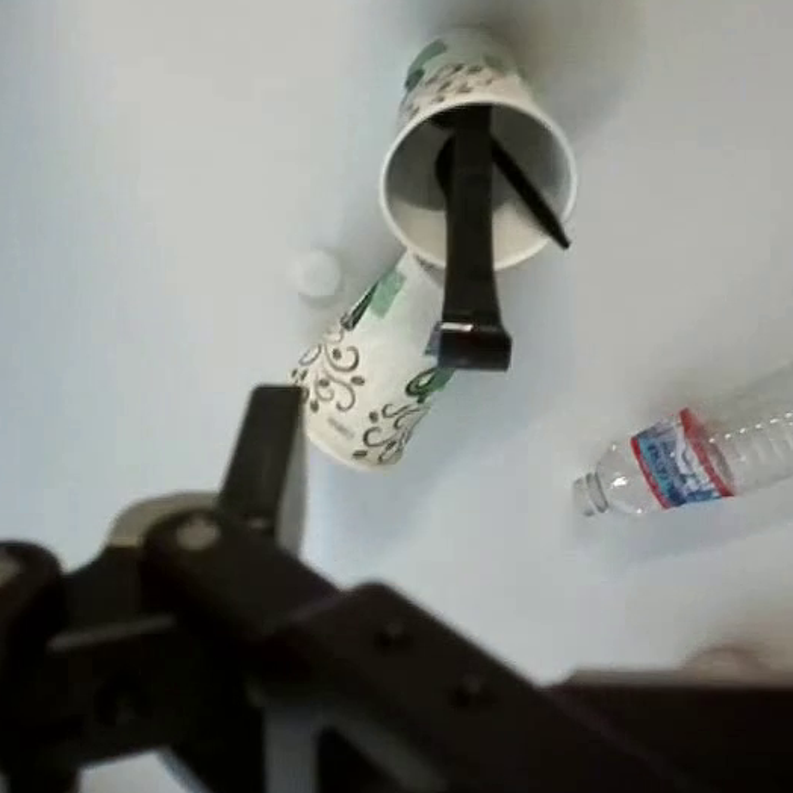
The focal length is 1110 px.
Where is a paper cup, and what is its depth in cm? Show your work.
Pixel: (373, 377)
Edges: (338, 324), (426, 411)
Apparent size = sqrt((426 - 338)^2 + (411 - 324)^2) = 124 px
Actual size: about 7.0 cm
Distance = focal length * actual size / apparent size = 1110 * 7.0 / 124 = 62.7 cm
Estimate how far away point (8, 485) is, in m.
0.76
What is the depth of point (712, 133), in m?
0.60
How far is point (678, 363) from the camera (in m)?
0.70
